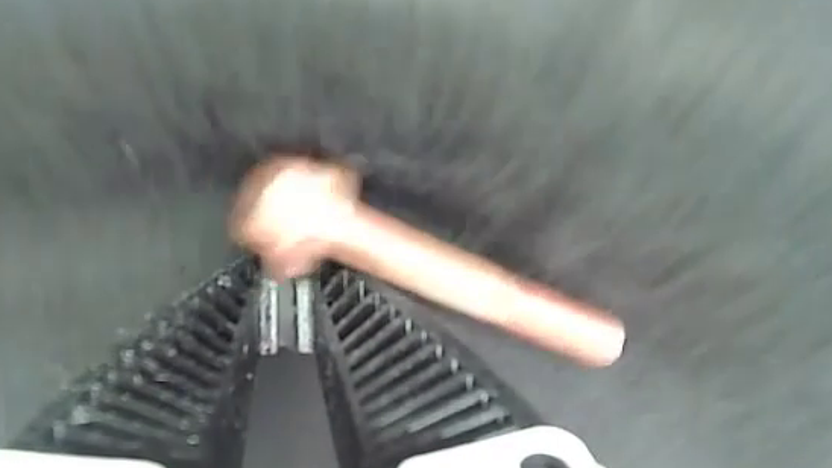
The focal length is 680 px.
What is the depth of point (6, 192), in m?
0.121
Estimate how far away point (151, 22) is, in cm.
11.3
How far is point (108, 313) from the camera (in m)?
0.129
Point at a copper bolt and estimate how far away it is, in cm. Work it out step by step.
Position in the image: (468, 294)
Endpoints: (232, 202), (561, 291)
Apparent size = √((561 − 232)² + (291 − 202)²) = 341 px
Real size ≈ 6.5 cm
Distance = focal length × real size ÷ apparent size = 680 × 6.5 ÷ 341 = 13.0 cm
